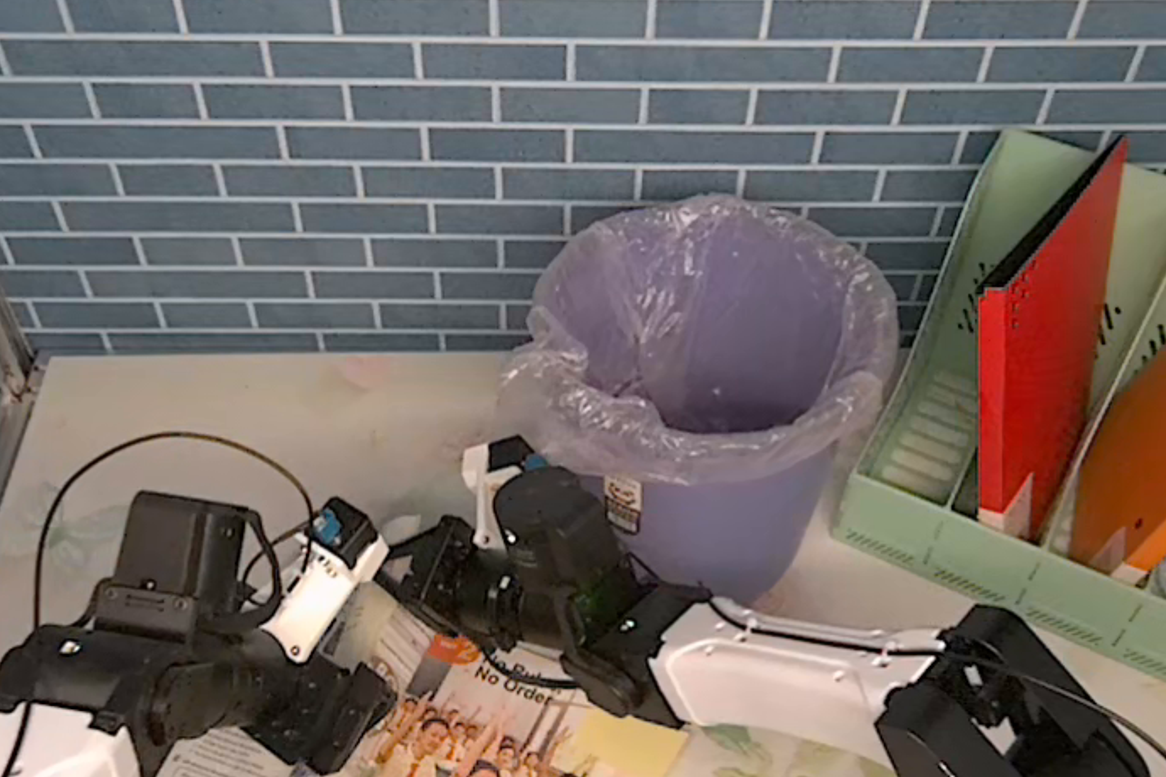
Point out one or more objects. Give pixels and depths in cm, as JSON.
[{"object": "purple trash bin", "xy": [698, 358], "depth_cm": 104.1}, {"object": "red folder", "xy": [1045, 331], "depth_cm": 88.8}, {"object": "green file organizer rack", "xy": [1109, 402], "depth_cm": 114.7}, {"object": "clear plastic bin liner", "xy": [680, 340], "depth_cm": 102.3}]
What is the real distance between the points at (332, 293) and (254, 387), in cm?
12.0
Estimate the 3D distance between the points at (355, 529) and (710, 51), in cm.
52.8
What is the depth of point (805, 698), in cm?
63.0
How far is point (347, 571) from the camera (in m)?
0.737
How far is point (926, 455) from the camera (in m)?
1.165
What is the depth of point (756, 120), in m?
1.059
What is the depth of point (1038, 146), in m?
1.029
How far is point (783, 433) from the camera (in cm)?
80.7
